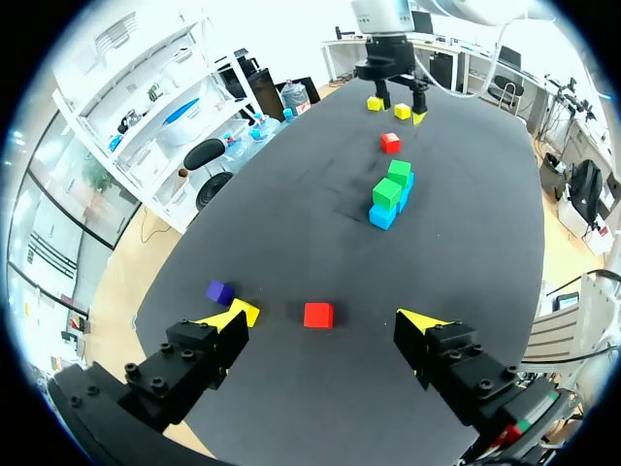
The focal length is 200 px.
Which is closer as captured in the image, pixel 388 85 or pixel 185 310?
pixel 185 310

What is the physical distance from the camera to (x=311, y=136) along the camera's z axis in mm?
460

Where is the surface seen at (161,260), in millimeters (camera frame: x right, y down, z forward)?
(-1454, 214, 1451)

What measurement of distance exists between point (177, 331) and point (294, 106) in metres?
2.244

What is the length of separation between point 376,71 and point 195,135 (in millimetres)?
1359

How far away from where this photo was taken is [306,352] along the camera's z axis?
0.238 metres

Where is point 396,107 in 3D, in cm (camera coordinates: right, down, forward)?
(19.2, -32.8, 41.4)

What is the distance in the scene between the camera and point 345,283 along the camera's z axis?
0.273 metres

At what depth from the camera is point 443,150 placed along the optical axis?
349 millimetres

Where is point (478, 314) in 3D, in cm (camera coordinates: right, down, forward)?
(21.5, 10.4, 20.1)

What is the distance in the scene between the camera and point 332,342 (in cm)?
23.8

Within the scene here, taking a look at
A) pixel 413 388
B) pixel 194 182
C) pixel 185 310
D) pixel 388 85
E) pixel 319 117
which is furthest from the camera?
pixel 194 182

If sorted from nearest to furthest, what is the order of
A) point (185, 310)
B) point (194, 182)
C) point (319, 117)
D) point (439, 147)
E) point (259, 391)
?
point (259, 391), point (185, 310), point (439, 147), point (319, 117), point (194, 182)

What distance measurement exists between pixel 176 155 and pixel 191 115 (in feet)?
1.028

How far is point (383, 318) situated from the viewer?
237 mm

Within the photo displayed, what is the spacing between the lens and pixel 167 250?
1.487 m

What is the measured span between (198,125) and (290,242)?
4.445ft

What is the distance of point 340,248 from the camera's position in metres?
0.301

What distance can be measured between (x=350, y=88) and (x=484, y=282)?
0.710m

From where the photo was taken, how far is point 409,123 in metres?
0.414

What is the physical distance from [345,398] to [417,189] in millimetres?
338

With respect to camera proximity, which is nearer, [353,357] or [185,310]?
[353,357]

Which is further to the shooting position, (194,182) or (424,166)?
(194,182)
